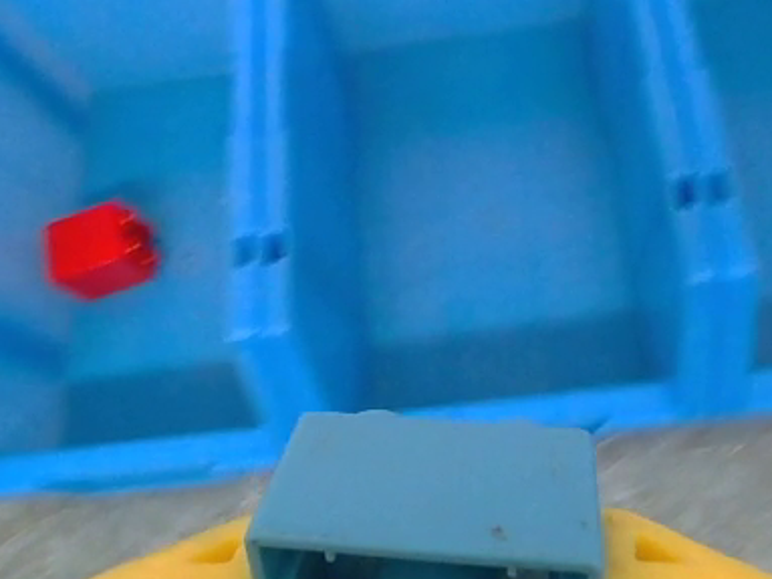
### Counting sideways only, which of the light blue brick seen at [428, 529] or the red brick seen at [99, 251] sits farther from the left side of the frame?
the light blue brick

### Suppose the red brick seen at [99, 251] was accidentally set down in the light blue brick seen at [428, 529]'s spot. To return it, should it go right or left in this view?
left

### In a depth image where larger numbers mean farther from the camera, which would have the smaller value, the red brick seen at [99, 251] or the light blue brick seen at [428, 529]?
the light blue brick

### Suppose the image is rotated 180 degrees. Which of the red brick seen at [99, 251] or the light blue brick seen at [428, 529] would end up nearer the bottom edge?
the red brick

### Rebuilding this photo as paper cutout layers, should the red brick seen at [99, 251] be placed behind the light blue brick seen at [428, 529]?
yes

